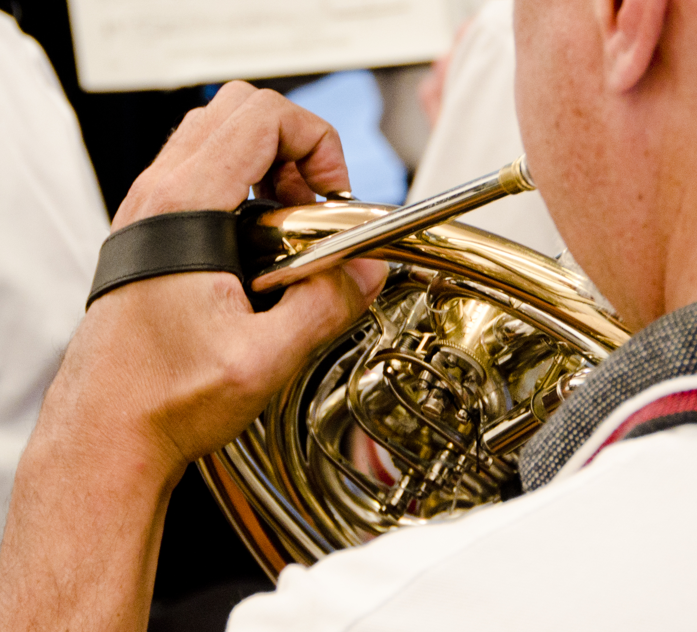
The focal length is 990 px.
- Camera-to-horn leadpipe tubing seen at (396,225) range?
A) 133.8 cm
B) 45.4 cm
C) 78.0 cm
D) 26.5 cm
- B
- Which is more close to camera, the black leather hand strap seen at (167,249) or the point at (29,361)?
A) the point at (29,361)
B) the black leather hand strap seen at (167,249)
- B
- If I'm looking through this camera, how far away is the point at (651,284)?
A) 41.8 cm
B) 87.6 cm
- A
